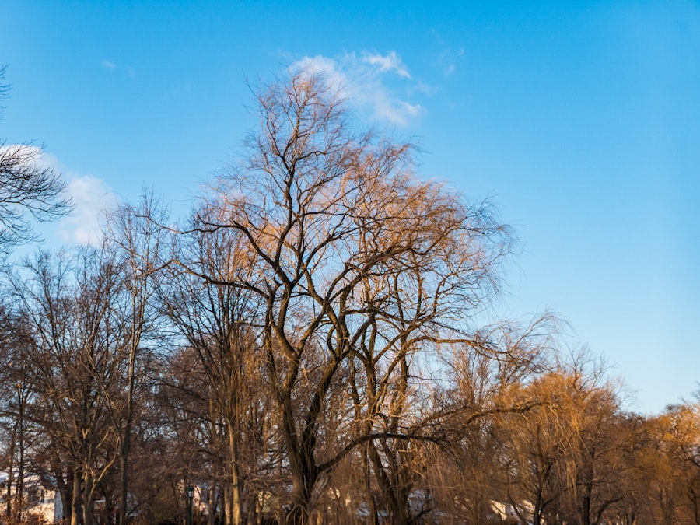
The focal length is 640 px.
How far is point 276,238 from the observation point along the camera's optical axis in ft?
39.8

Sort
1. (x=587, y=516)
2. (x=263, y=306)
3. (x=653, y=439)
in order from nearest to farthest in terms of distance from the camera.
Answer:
1. (x=263, y=306)
2. (x=587, y=516)
3. (x=653, y=439)

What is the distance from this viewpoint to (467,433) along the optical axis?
10.8m

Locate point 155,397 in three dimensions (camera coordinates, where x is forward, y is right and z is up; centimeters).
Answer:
(2116, -640, -444)

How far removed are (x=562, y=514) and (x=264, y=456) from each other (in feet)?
68.3

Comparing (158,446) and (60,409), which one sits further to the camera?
(158,446)

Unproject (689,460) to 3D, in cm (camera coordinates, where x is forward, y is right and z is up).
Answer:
(3541, 1865, -1085)

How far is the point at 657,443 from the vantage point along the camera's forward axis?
36906 mm

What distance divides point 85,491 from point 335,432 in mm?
11338

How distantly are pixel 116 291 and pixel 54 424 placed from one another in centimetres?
572

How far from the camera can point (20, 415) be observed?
21.8m

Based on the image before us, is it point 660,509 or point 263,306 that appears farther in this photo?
point 660,509

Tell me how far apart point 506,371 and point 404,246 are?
305cm

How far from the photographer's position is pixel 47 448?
2473 cm

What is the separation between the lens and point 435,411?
1131 centimetres

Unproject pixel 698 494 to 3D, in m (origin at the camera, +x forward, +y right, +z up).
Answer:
(35.69, 19.27, -12.83)

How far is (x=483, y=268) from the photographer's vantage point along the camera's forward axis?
12.4 m

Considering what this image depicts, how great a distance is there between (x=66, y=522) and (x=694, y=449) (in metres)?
33.0

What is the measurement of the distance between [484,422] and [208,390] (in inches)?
454

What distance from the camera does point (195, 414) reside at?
19.9 meters

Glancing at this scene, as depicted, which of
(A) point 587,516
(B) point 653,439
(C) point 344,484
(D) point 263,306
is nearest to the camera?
(C) point 344,484

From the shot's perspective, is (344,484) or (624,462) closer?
(344,484)

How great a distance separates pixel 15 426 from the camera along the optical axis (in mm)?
22125
